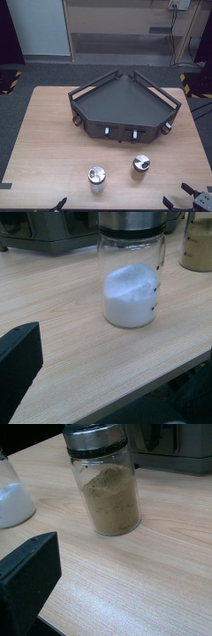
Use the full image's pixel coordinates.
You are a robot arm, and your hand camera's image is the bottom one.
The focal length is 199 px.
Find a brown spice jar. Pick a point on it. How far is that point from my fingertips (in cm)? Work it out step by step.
Where the fingertips would meet: at (149, 537), depth ≈ 11.2 cm
Brown spice jar: at (106, 485), depth ≈ 16.7 cm
Forward = object depth - fingertip depth = 16.7 - 11.2 = 5.5 cm
Right of the fingertips ≈ -3.1 cm
Down from the fingertips ≈ -4.1 cm
Distance = sqrt(forward^2 + right^2 + down^2) = sqrt(5.5^2 + (-3.1)^2 + (-4.1)^2) = 7.5 cm
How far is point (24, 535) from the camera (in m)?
0.228
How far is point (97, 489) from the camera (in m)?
0.169
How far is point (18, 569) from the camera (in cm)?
6.2
